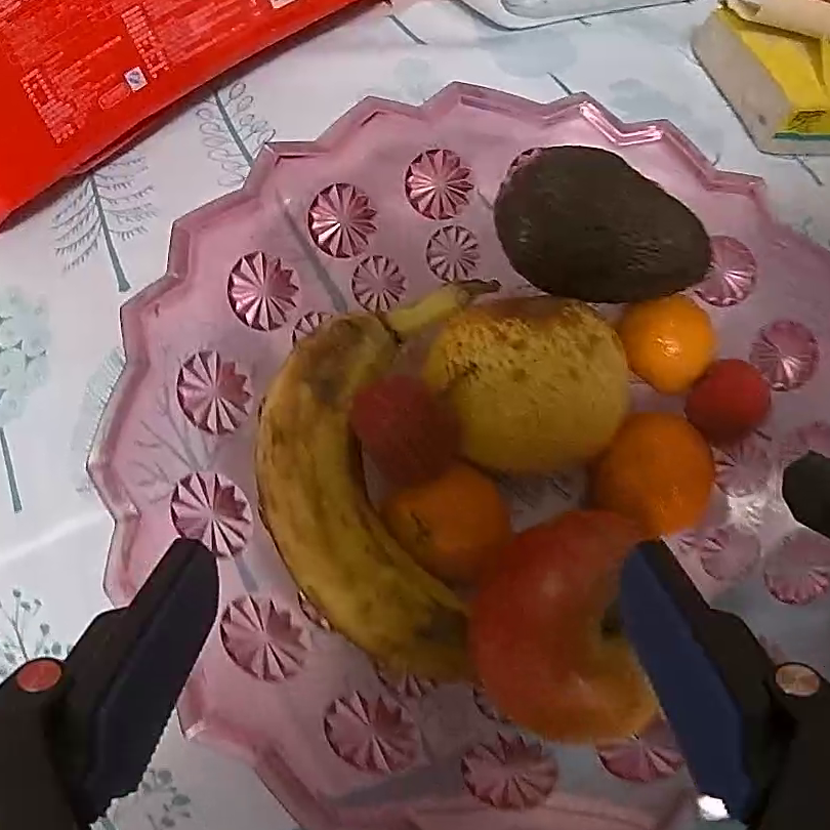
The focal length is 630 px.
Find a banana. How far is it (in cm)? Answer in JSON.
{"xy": [318, 500], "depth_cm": 18.5}
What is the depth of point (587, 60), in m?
0.353
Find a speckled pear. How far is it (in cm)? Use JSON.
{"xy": [528, 382], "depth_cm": 19.2}
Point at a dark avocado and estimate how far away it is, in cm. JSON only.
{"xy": [599, 225], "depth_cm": 19.8}
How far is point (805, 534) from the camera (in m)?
0.190
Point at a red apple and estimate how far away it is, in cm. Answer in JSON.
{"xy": [548, 628], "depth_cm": 14.1}
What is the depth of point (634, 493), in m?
0.206
